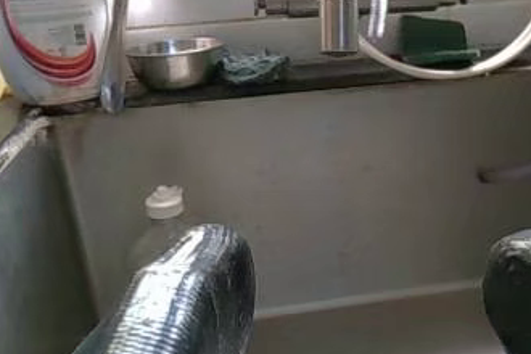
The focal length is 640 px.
Is the width of the bowl @ 168,65 smaller than 7 inches? Yes
Which direction must the bowl @ 168,65 be moved, horizontally, to be centred in the photograph? right
